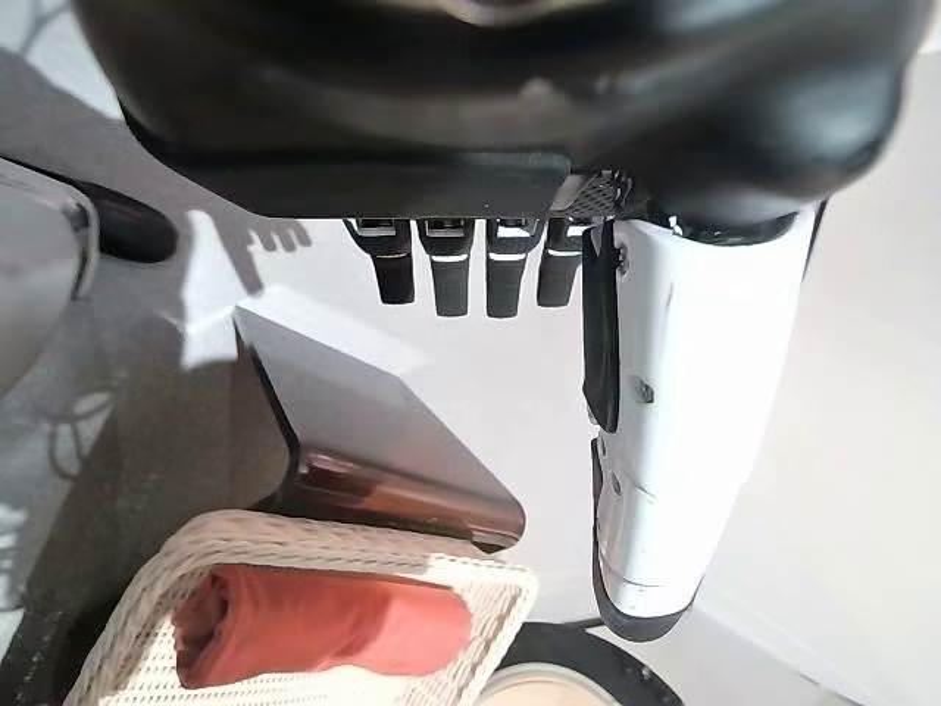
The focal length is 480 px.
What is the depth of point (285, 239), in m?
0.63
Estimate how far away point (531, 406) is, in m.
0.96
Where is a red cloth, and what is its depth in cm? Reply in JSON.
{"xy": [253, 621], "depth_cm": 29.0}
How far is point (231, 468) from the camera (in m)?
0.64
